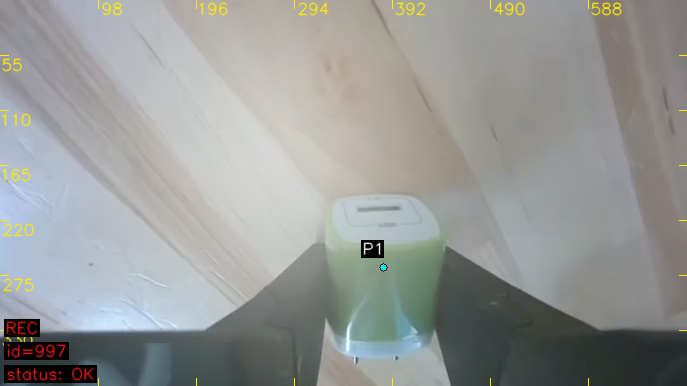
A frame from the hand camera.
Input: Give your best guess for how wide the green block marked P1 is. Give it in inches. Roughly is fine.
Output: 1 inch
